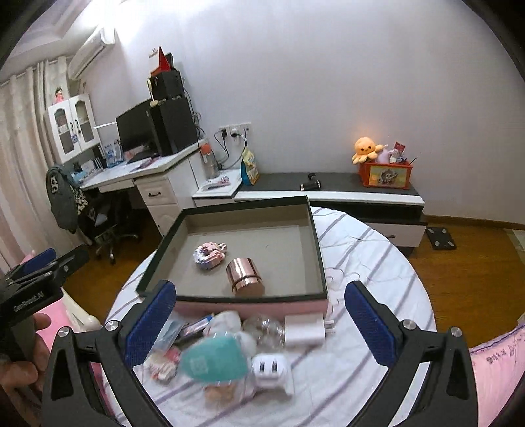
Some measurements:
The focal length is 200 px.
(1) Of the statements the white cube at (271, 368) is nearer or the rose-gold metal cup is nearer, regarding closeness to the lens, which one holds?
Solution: the white cube is nearer
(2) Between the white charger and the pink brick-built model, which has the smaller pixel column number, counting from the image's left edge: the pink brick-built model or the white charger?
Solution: the pink brick-built model
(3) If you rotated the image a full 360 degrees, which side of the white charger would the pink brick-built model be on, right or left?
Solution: left
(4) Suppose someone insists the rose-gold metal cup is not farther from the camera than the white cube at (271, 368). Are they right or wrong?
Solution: wrong
